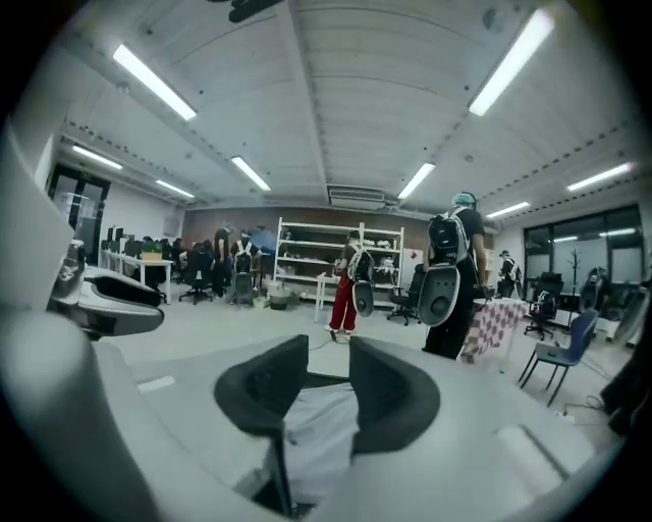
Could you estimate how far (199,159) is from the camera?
2.35 meters

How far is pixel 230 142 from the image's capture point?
2.07 metres

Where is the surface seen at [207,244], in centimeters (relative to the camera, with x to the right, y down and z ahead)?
(-240.9, -33.3, 259.9)

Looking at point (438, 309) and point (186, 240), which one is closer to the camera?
point (438, 309)

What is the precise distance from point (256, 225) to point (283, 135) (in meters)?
2.98

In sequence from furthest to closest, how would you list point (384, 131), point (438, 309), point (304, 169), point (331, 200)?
point (331, 200) > point (304, 169) > point (384, 131) > point (438, 309)

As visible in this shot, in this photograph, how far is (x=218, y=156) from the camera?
2394mm

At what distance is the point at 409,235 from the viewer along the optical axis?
13.393ft

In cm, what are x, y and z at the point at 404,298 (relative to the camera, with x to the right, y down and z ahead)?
(161.4, 78.0, 294.0)

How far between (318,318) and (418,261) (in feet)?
9.05

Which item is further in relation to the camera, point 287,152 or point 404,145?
point 287,152

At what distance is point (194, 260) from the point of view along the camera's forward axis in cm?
233.9

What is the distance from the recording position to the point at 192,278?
2.35 m

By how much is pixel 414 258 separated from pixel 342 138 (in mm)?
3070

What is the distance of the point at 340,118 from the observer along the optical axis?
165.7 cm

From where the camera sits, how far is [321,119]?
1.71 metres

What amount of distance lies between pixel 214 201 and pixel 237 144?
10.432 feet
